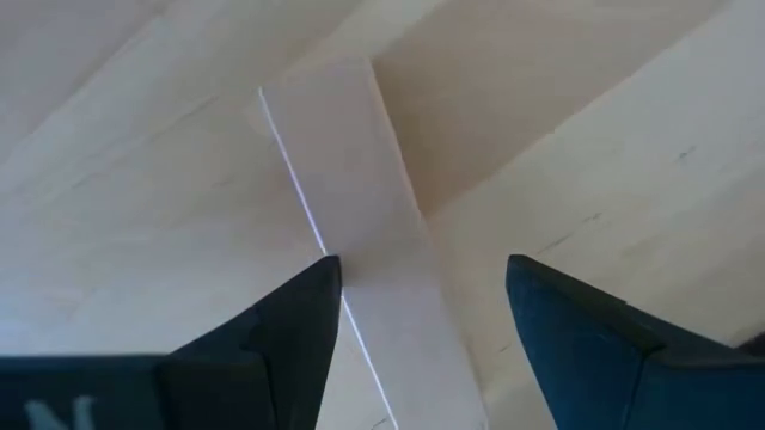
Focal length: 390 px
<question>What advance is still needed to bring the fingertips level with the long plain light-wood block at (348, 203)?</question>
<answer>0.013 m.</answer>
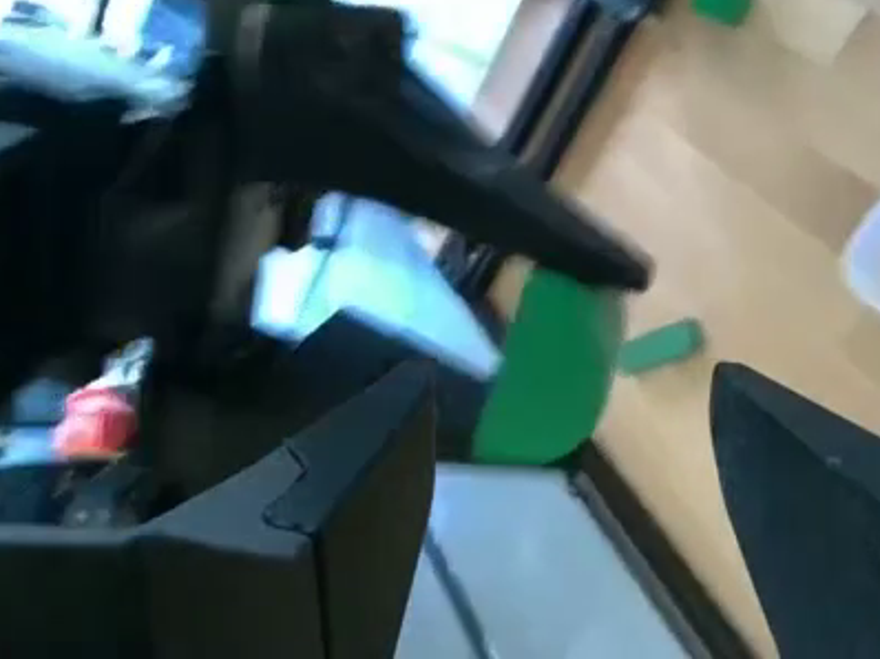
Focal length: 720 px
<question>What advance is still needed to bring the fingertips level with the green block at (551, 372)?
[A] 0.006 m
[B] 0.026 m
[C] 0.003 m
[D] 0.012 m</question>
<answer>B</answer>
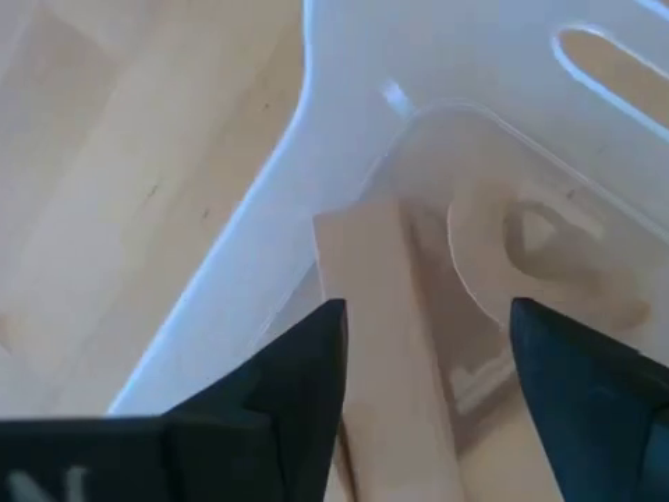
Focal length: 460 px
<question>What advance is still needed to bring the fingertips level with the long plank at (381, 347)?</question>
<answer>0.021 m.</answer>
